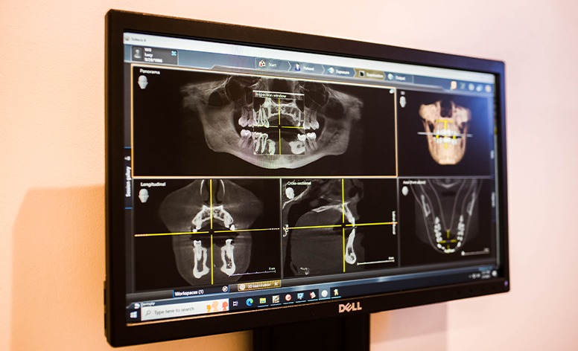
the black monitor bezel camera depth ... 32.9 inches.
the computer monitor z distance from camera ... 33.5 inches.
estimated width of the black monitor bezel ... 16.5 inches.
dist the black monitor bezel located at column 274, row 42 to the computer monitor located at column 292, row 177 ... 5.9 inches.
